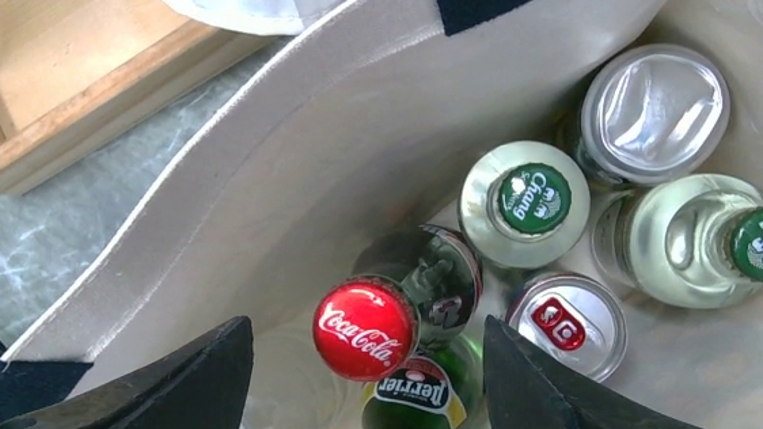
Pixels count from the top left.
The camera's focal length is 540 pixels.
- Would it be accurate to say the green bottle at 417,410 is farther from the camera than the red cap at 365,336?
A) yes
B) no
- A
- Which of the green bottle at 417,410 or the red-capped dark bottle at 383,315 would a ball rolled straight from the camera at constant speed hit first, if aimed at each in turn?
A) the green bottle
B) the red-capped dark bottle
- B
